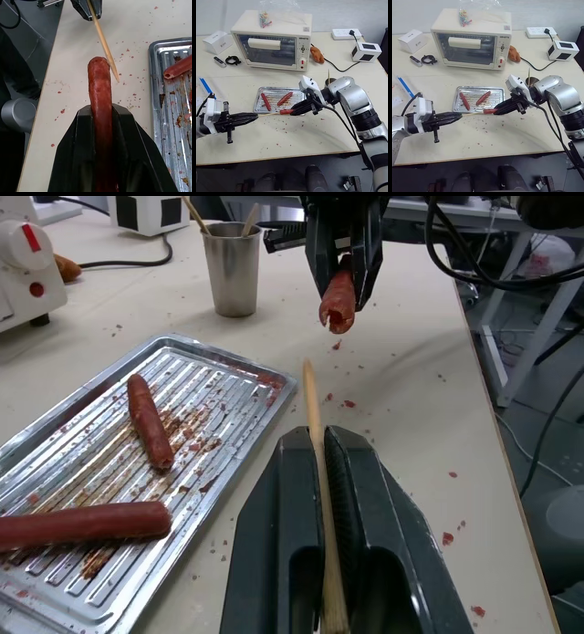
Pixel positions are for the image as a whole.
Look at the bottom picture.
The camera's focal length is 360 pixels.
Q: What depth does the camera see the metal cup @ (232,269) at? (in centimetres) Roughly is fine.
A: ~37 centimetres
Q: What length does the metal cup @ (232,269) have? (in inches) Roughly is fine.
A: ~4 inches
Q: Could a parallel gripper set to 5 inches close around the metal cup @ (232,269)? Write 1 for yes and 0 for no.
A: 1
